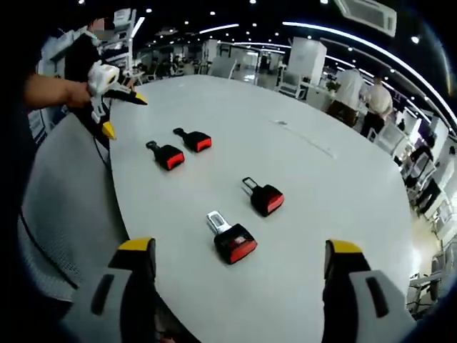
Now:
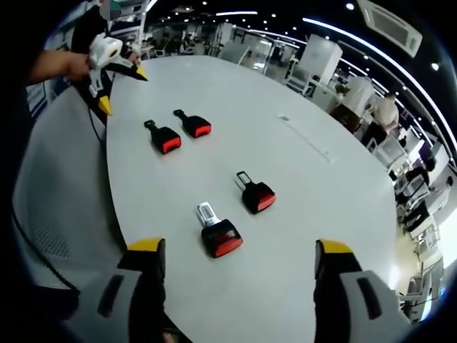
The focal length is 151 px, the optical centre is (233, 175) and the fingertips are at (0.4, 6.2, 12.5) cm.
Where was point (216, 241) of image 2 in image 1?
[230, 247]
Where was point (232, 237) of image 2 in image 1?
[244, 241]
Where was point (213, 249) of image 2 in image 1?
[228, 255]
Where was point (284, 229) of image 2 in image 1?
[297, 228]
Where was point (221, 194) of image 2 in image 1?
[229, 201]
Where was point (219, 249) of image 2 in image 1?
[234, 255]
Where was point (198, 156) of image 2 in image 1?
[202, 169]
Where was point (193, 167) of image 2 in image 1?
[198, 180]
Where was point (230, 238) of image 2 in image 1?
[243, 242]
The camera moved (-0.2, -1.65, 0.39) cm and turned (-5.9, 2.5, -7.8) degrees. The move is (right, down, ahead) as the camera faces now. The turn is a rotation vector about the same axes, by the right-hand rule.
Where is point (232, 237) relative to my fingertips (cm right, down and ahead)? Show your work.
Match in image 1: (244, 241)
Lens distortion: small
With the camera's turn undone = (244, 241) rotated by (5.9, -2.5, 7.8) degrees = (229, 224)
Parallax in y = 224 - 237 = -13 px
Pixels from centre = 224 - 175 = 49 px
Depth = (focal length * move down - pixels from centre * move ahead) / parallax = (151 * (-1.65) - 49 * 0.39) / (-13) = (-249.15 - 19.11) / (-13) = -268.26 / (-13) = 20.6 cm
Right of the camera: about -0.2 cm
Down from the camera: about 9.0 cm
From the fingertips = (right, down, depth) - fingertips = (-0.2, 9.0, 20.6) - (0.4, 6.2, 12.5) = (-0.6, 2.8, 8.1) cm
Would closing now pinch that exact spot? no
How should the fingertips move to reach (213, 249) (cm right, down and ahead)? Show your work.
Match in image 1: (228, 255)
Lens distortion: small
With the camera's turn undone = (228, 255) rotated by (5.9, -2.5, 7.8) degrees = (212, 235)
Parallax in y = 235 - 249 = -14 px
Pixels from centre = 235 - 175 = 60 px
Depth = (focal length * move down - pixels from centre * move ahead) / parallax = (151 * (-1.65) - 60 * 0.39) / (-14) = (-249.15 - 23.4) / (-14) = -272.55 / (-14) = 19.5 cm
Right of the camera: about -2.8 cm
Down from the camera: about 10.5 cm
From the fingertips = (right, down, depth) - fingertips = (-2.8, 10.5, 19.5) - (0.4, 6.2, 12.5) = (-3.2, 4.3, 7.0) cm
Would closing now pinch that exact spot? no
